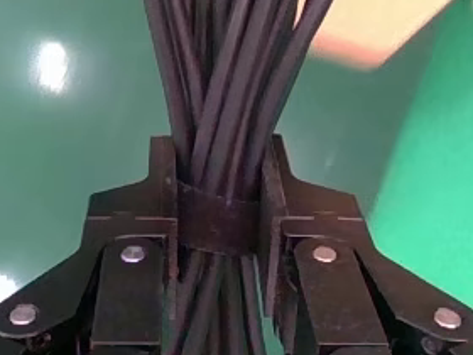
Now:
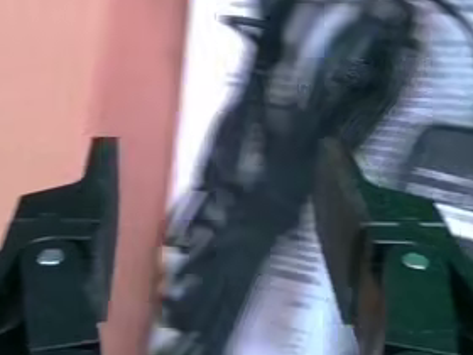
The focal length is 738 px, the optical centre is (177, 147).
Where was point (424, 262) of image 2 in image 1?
on the gripper
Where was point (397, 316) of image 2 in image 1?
on the gripper
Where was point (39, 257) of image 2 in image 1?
on the gripper
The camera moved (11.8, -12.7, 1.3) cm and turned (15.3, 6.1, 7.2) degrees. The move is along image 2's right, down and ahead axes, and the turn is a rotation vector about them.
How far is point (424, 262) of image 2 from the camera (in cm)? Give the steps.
In image 1: it moves with the camera, so can't triangulate
Depth ~ 11.7 cm
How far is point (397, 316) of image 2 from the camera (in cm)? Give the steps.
In image 1: it moves with the camera, so can't triangulate
Depth ~ 10.4 cm
